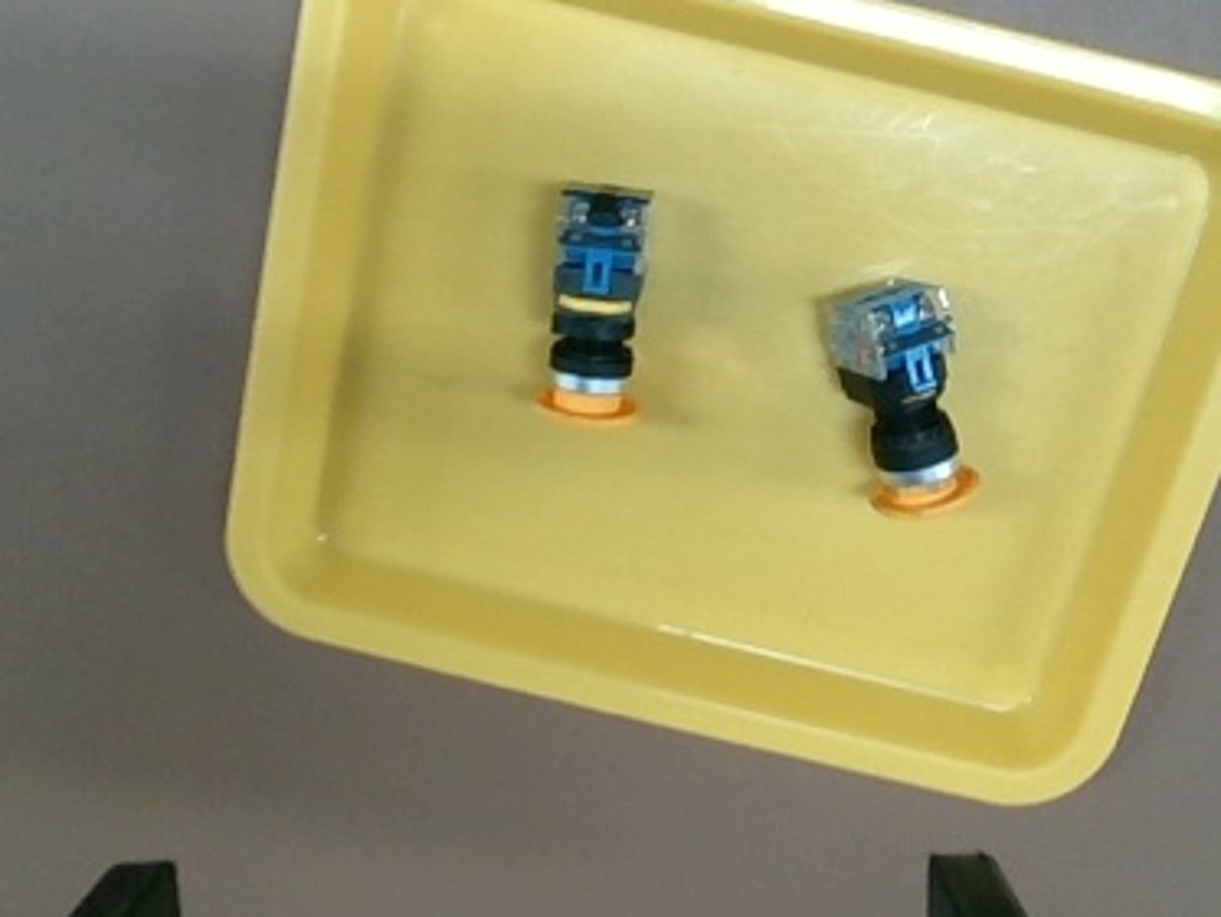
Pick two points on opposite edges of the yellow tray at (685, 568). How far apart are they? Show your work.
True size ≈ 33.1 cm
Edge pixels: (269, 239), (1216, 471)
Apparent size = √((1216 − 269)² + (471 − 239)²) = 975 px
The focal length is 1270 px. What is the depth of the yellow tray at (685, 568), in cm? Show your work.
Depth = focal length × true size / apparent size = 1270 × 33.1 / 975 = 43.1 cm
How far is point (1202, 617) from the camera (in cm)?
46.6
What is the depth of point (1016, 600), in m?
0.473
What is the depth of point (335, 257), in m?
0.444
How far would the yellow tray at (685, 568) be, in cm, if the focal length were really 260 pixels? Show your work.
Depth = focal length × true size / apparent size = 260 × 33.1 / 975 = 8.8 cm
